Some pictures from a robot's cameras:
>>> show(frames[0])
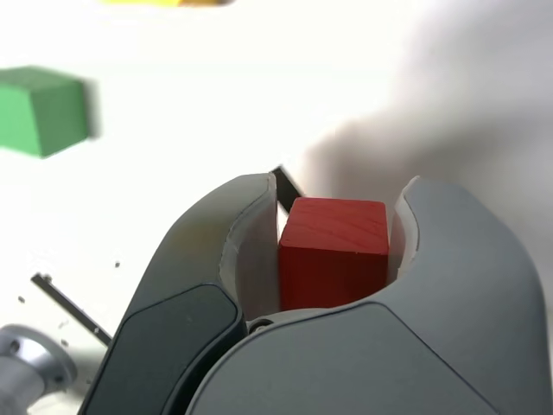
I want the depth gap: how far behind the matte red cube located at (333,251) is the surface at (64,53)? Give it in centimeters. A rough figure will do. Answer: Around 9 cm.
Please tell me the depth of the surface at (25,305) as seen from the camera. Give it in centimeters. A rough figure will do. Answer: Around 36 cm.
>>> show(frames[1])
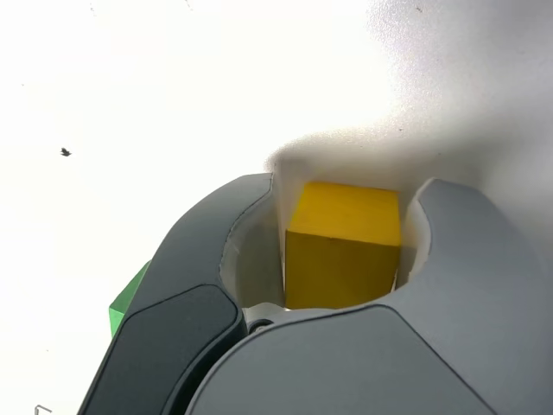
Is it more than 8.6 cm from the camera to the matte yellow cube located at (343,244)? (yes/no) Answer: Yes.
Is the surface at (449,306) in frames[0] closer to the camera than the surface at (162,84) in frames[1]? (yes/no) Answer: Yes.
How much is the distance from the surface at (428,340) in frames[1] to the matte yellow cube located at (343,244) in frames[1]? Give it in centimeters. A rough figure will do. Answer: Around 6 cm.
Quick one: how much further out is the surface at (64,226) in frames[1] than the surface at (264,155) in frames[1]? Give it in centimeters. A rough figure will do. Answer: Around 6 cm.
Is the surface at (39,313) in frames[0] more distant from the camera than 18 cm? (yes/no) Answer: Yes.
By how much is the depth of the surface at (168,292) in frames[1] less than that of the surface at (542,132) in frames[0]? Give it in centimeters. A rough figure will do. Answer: 9 cm.
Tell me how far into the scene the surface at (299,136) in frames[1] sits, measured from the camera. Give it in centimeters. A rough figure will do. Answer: Around 14 cm.
